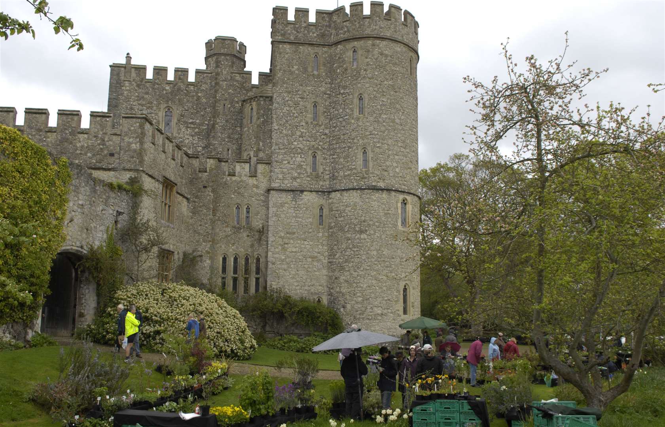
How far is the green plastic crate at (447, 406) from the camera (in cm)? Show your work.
Opposite edges: (435, 405), (459, 405)
Actual size ≈ 33.4 cm
Size in pixels = 459 - 435 = 24 px
Focal length ≈ 600 px
Distance = focal length * actual size / size in pixels = 600 * 33.4 / 24 = 835.0 cm
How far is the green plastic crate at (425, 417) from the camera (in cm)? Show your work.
Opposite edges: (412, 418), (435, 417)
Actual size ≈ 33.6 cm
Size in pixels = sqrt((435 - 412)^2 + (418 - 417)^2) = 23 px
Distance = focal length * actual size / size in pixels = 600 * 33.6 / 23 = 876.5 cm
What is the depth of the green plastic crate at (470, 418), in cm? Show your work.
Opposite edges: (460, 421), (481, 421)
Actual size ≈ 29.9 cm
Size in pixels = 481 - 460 = 21 px
Distance = focal length * actual size / size in pixels = 600 * 29.9 / 21 = 854.3 cm
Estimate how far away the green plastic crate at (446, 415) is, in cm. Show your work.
Opposite edges: (436, 415), (459, 416)
Actual size ≈ 33.0 cm
Size in pixels = sqrt((459 - 436)^2 + (416 - 415)^2) = 23 px
Distance = focal length * actual size / size in pixels = 600 * 33.0 / 23 = 860.9 cm
